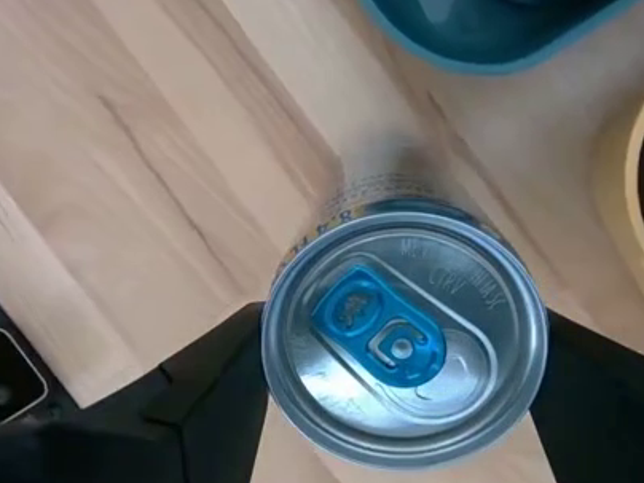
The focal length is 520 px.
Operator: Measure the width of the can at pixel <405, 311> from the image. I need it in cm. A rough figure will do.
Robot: ~5 cm.
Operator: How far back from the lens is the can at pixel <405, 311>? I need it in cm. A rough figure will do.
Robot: ~9 cm.
